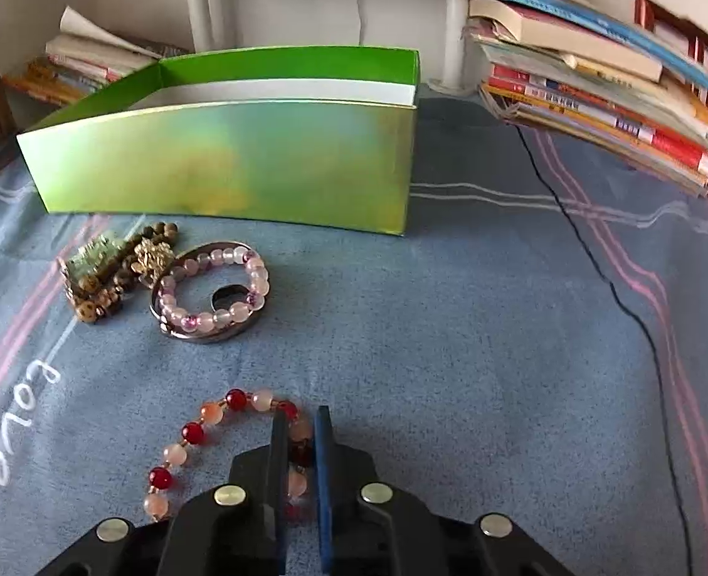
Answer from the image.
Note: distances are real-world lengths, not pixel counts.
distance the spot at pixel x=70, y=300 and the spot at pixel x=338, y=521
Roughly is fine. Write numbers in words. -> Eighteen centimetres
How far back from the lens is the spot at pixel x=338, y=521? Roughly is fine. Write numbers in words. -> Seven centimetres
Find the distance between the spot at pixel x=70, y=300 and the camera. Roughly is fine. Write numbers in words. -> Sixteen centimetres
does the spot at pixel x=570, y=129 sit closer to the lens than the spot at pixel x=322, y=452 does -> No
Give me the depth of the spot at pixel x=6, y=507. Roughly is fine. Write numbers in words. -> Eight centimetres
